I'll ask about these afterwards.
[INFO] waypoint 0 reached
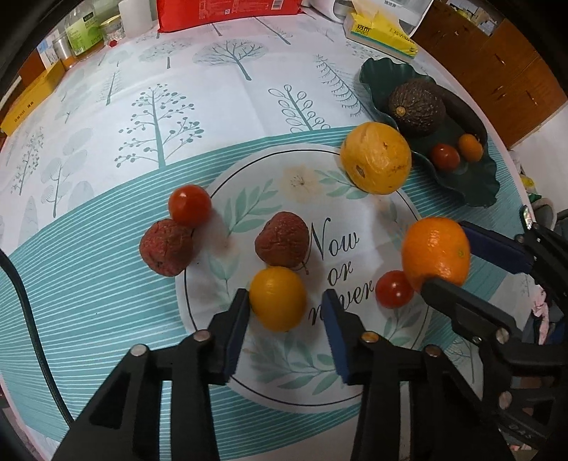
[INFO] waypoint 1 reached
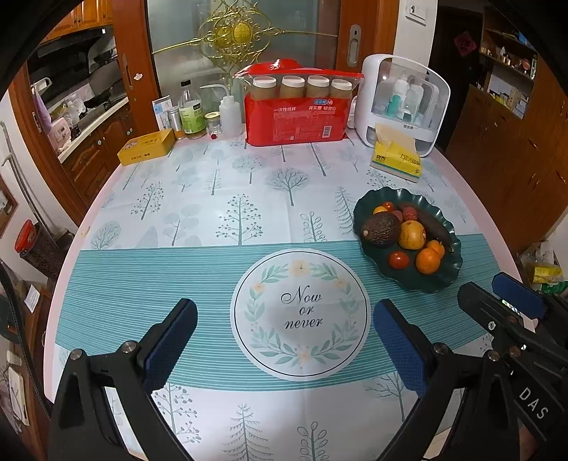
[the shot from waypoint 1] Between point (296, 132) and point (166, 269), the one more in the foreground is point (166, 269).
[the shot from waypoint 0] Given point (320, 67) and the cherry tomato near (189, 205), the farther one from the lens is point (320, 67).
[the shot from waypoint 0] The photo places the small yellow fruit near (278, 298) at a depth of 11 cm.
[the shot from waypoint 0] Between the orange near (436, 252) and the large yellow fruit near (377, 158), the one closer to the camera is the orange.
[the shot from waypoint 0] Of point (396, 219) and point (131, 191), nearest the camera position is point (131, 191).
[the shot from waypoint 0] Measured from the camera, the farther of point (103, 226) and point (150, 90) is point (150, 90).
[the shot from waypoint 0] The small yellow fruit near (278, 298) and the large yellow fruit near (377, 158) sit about 10 cm from each other.
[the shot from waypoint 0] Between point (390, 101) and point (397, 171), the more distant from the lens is point (390, 101).
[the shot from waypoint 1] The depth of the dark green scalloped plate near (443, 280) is 29 cm.
